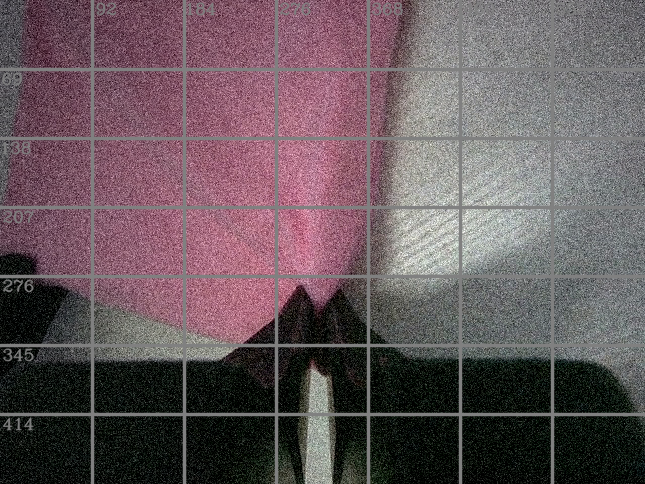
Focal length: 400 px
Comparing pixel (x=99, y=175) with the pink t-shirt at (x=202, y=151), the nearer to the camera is the pink t-shirt at (x=202, y=151).
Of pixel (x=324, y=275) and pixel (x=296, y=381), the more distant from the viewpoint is pixel (x=324, y=275).
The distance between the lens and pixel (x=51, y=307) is 238 millimeters.
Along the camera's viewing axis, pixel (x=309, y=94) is 139 millimeters out.
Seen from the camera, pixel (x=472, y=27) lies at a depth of 122 millimeters.
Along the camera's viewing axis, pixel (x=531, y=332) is 119 millimeters out.
